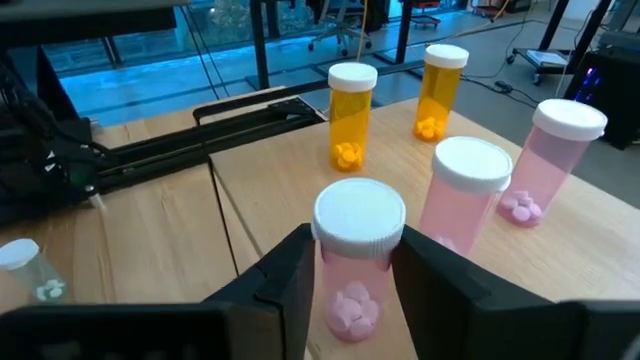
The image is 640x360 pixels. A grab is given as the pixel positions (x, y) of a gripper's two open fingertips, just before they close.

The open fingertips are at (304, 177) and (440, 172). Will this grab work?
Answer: No

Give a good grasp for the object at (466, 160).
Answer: [[396, 195], [518, 236]]

